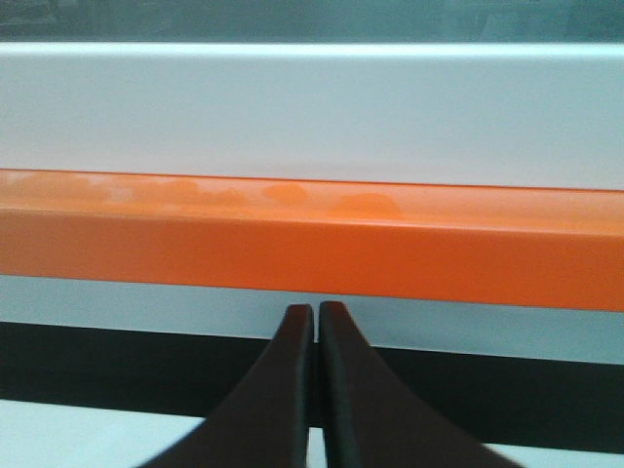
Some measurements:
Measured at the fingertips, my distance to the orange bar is 2.3 in.
